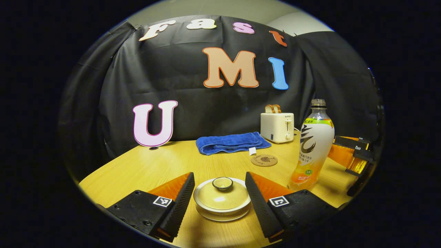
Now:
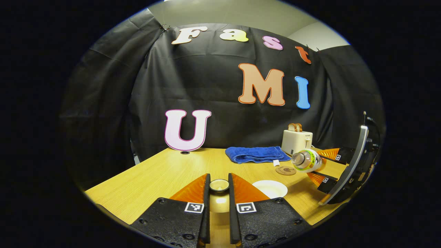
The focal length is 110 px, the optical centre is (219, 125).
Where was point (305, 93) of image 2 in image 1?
[281, 74]
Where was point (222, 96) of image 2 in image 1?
[187, 84]
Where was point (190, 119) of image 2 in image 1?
[157, 112]
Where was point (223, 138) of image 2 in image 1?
[193, 128]
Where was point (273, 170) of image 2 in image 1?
[248, 160]
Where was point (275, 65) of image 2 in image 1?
[245, 47]
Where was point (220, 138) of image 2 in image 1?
[190, 129]
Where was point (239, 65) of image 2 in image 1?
[204, 50]
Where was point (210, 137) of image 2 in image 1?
[180, 129]
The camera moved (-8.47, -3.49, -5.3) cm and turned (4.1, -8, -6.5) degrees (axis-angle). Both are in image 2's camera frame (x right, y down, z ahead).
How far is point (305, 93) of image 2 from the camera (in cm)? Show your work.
Same point in image 1: (281, 74)
Lens distortion: too large to triangulate
Depth ≈ 57.7 cm
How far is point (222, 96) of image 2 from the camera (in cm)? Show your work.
Same point in image 1: (187, 84)
Lens distortion: too large to triangulate
Depth ≈ 62.8 cm
